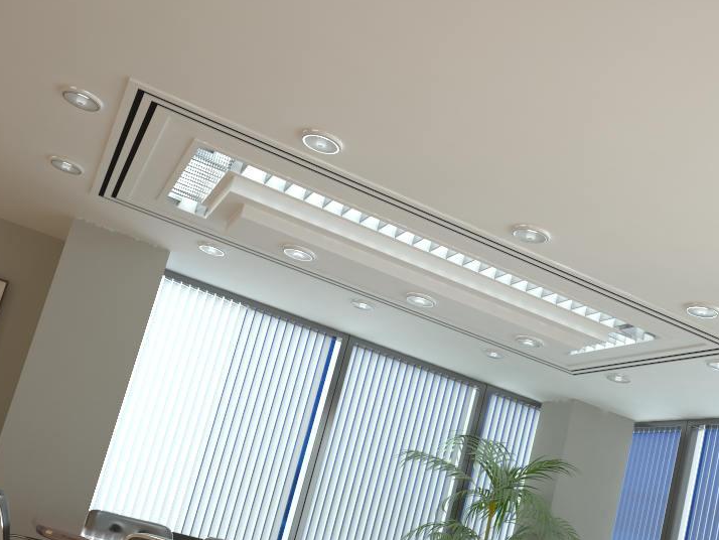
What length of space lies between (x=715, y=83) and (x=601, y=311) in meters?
2.92

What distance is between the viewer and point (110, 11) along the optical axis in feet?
13.8

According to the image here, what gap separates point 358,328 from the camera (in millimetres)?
8489

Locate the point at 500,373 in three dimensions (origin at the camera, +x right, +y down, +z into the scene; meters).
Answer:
(1.40, 1.01, 8.67)

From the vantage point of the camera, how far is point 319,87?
14.1 feet

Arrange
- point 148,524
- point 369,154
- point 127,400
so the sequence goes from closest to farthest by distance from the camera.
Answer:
point 369,154 → point 148,524 → point 127,400

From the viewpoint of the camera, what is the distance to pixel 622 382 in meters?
7.68

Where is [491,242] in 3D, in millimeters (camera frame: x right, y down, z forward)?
(813, -167, 5485)

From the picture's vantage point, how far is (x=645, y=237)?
4837 millimetres

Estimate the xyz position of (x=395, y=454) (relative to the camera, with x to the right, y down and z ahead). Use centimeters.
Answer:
(36, 187, 885)

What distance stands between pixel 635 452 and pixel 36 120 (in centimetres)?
668

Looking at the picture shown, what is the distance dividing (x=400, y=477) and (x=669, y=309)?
3928 millimetres

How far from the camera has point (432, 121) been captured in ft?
14.1

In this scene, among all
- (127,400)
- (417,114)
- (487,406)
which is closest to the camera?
(417,114)

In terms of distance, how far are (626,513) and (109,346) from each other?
5.46 metres

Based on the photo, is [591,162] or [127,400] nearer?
[591,162]

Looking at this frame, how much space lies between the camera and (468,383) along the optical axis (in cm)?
920

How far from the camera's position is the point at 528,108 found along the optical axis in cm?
395

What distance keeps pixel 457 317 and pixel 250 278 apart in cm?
209

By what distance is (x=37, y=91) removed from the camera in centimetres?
525

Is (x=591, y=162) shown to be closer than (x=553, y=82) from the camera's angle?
No

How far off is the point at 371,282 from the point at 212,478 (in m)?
2.96
